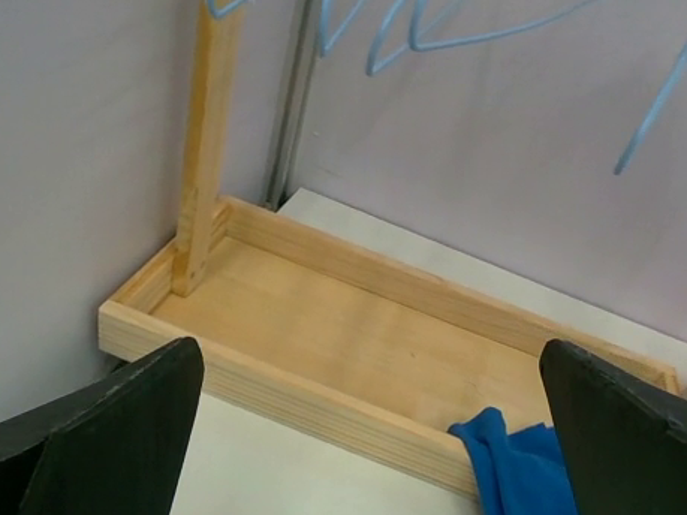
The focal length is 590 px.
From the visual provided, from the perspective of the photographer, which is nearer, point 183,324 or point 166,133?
point 166,133

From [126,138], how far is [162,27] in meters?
0.089

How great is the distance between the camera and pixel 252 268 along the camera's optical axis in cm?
68.3

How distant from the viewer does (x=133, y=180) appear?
510mm

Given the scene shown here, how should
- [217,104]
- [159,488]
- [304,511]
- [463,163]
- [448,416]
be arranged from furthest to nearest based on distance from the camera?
[463,163], [448,416], [217,104], [304,511], [159,488]

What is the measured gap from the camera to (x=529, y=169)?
736mm

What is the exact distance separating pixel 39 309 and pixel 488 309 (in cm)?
44.9

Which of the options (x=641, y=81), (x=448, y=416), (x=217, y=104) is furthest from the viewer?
(x=641, y=81)

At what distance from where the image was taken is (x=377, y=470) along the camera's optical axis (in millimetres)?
507

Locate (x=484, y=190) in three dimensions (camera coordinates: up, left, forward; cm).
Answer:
(8.9, -18.8, 77.1)

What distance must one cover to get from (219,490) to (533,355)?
0.393 metres

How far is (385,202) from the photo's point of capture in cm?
83.1

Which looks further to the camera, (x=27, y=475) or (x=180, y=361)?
(x=180, y=361)

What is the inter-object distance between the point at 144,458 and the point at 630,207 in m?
0.732

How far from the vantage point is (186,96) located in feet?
1.738

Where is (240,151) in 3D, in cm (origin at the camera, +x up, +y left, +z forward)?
(12.6, 12.2, 71.3)

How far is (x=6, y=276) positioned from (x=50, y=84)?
13.2 cm

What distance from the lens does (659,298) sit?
0.768m

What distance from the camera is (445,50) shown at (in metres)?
0.694

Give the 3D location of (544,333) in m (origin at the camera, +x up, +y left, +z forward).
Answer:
(-0.087, -0.233, 0.659)

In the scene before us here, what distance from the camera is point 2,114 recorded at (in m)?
0.354

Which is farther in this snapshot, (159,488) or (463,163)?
(463,163)

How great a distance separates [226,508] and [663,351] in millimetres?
609
